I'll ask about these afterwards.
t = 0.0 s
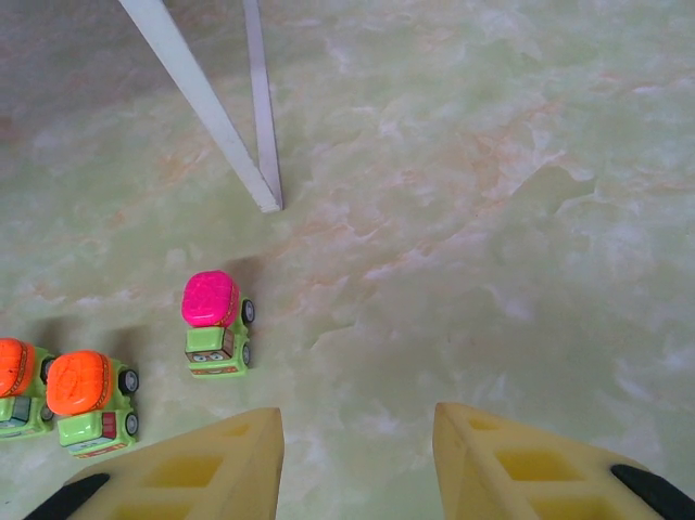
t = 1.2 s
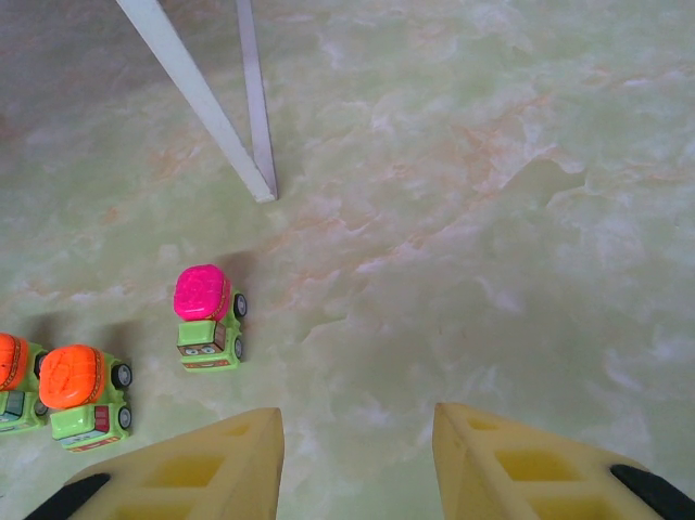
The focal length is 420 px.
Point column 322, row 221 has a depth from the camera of 0.26 m.
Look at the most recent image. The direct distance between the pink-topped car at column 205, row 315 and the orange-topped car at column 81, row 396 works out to 0.07 m.
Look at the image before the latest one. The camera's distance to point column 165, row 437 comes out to 0.22 m.
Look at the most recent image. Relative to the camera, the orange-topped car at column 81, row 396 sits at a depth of 0.20 m.
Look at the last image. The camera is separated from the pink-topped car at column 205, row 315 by 0.21 m.
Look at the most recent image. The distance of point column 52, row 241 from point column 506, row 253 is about 0.29 m.
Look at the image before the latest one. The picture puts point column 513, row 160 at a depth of 0.26 m.
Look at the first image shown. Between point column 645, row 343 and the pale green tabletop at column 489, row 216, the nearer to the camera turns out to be point column 645, row 343.
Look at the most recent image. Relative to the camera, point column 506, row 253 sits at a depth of 0.23 m.
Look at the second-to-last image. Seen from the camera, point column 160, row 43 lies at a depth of 0.15 m.
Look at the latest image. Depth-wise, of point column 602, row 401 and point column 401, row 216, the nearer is point column 602, row 401.
